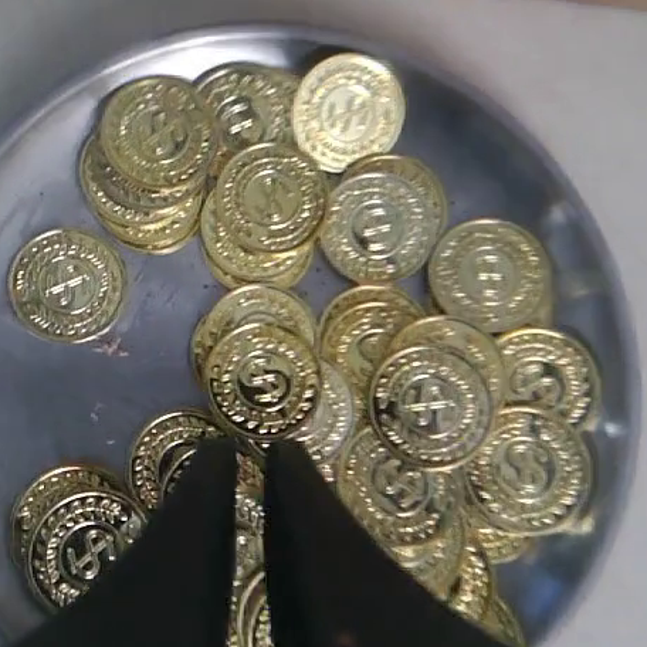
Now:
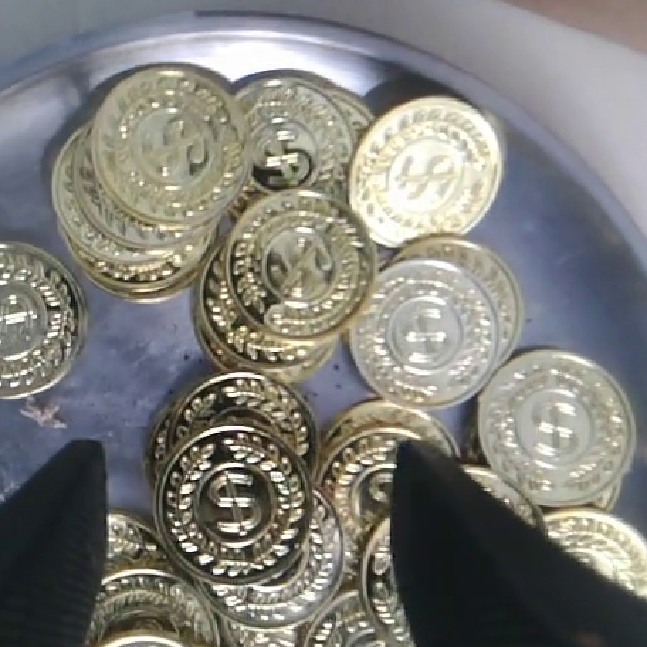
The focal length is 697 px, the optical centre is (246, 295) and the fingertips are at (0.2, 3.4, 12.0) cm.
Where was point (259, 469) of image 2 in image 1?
[277, 351]
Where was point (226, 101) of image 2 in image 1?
[191, 93]
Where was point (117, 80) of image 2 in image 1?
[109, 96]
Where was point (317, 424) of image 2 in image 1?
[312, 313]
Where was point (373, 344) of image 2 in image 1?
[340, 244]
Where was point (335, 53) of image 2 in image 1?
[261, 42]
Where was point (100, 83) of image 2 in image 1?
[98, 101]
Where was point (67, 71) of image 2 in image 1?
[73, 97]
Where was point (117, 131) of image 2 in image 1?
[118, 130]
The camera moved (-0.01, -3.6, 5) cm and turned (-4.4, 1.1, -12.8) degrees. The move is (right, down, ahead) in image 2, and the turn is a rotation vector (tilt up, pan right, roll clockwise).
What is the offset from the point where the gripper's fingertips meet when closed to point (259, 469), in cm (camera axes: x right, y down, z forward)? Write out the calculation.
In image 1: (277, 351)
Lens distortion: small
With the camera's turn undone = (277, 351) rotated by (4.4, -1.1, 12.8) degrees = (256, 302)
Shift in y = 302 - 469 = -167 px
Pixels from centre = 302 - 295 = 7 px
Depth = (focal length · move down - pixels from centre · move ahead) / shift = (697 · (-3.6) - 7 · 5) / (-167) = (-2509.2 - 35) / (-167) = -2544.2 / (-167) = 15.2 cm
Right of the camera = (x - centre x) · depth / focal length = (259 - 246) · 15.2 / 697 = 0.3 cm
Down from the camera = (y - centre y) · depth / focal length = (469 - 295) · 15.2 / 697 = 3.8 cm
From the fingertips = (right, down, depth) - fingertips = (0.3, 3.8, 15.2) - (0.2, 3.4, 12.0) = (0.1, 0.4, 3.2) cm
Would closing now pinch that exact spot? no
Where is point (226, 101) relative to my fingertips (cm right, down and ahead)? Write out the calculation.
In image 1: (191, 93)
Lens distortion: small
With the camera's turn undone = (191, 93) rotated by (4.4, -1.1, 12.8) degrees = (229, 25)
Shift in y = 25 - 101 = -76 px
Pixels from centre = 25 - 295 = -270 px
Depth = (focal length · move down - pixels from centre · move ahead) / shift = (697 · (-3.6) - (-270) · 5) / (-76) = (-2509.2 - (-1350)) / (-76) = -1159.2 / (-76) = 15.3 cm
Right of the camera = (x - centre x) · depth / focal length = (226 - 246) · 15.3 / 697 = -0.4 cm
Down from the camera = (y - centre y) · depth / focal length = (101 - 295) · 15.3 / 697 = -4.3 cm
From the fingertips = (right, down, depth) - fingertips = (-0.4, -4.3, 15.3) - (0.2, 3.4, 12.0) = (-0.6, -7.7, 3.3) cm
Would closing now pinch that exact spot? no
